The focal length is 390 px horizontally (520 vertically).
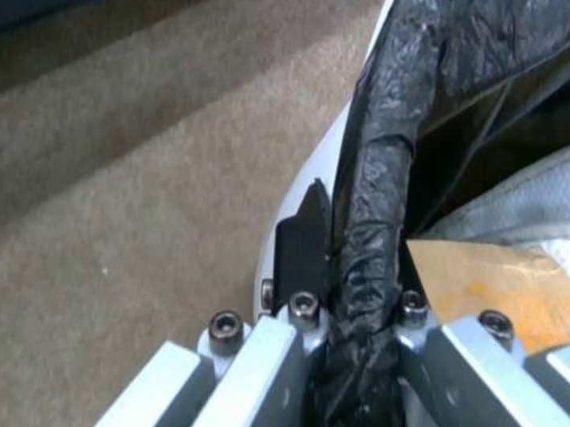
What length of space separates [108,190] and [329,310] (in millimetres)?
391

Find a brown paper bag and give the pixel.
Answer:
(520, 291)

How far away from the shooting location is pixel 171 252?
426mm

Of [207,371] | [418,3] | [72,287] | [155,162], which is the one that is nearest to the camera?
[207,371]

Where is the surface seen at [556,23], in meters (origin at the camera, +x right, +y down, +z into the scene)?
(0.082, -0.043, 0.115)

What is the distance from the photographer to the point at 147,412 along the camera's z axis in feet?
0.238

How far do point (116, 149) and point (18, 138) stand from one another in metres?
0.101

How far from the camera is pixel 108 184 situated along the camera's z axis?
1.429 ft

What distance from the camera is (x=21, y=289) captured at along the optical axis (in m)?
0.383

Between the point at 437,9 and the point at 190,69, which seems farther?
the point at 190,69

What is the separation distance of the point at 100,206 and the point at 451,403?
417 millimetres

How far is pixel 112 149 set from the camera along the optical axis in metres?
0.451

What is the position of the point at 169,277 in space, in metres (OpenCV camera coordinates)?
(-0.122, 0.051, 0.416)

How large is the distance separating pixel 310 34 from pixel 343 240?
51.8 cm

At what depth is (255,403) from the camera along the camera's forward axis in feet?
0.238

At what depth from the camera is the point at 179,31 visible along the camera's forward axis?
528 millimetres

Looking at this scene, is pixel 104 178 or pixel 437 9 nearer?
pixel 437 9

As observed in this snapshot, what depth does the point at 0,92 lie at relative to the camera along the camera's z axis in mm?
446
